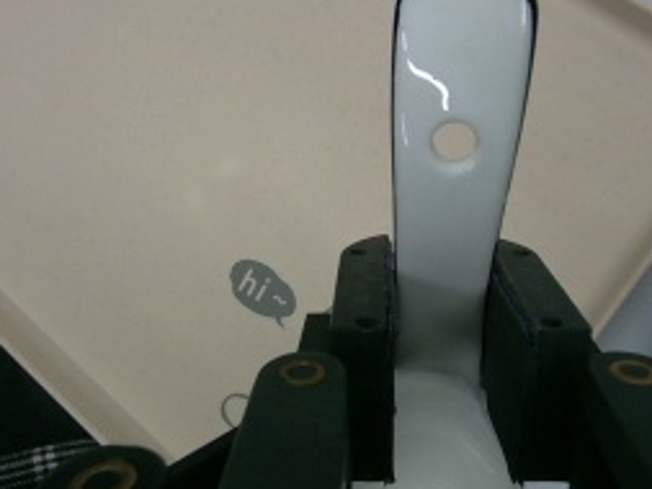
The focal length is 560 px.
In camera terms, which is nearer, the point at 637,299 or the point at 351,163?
the point at 637,299

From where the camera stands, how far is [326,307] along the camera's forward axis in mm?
223

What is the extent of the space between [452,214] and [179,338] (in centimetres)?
17.7

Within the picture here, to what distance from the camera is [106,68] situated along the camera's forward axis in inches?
10.68

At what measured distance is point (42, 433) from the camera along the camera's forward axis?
25.0cm

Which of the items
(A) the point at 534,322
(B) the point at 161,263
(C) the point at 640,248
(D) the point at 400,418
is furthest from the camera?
(B) the point at 161,263

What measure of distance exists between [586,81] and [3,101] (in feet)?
0.868

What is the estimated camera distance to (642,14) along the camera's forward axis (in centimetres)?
20.6

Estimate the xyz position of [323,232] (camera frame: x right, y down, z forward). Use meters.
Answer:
(0.000, -0.005, 0.229)

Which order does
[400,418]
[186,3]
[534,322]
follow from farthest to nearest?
[186,3]
[400,418]
[534,322]

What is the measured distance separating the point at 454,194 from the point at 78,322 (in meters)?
0.212

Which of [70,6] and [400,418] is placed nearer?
[400,418]

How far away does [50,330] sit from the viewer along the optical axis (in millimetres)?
253

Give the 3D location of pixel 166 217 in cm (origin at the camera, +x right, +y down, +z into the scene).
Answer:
(-6.7, -1.2, 24.9)

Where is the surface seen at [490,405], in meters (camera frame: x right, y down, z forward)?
(0.027, 0.026, 0.089)

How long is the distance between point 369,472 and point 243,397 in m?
0.154

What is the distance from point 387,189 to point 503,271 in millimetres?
140

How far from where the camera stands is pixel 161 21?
0.882 ft

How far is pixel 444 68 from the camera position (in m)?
0.075

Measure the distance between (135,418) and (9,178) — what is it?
0.418 feet

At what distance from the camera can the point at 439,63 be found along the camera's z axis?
7.5 centimetres

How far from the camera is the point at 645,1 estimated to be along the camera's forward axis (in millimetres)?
205

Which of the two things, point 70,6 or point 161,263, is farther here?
point 70,6
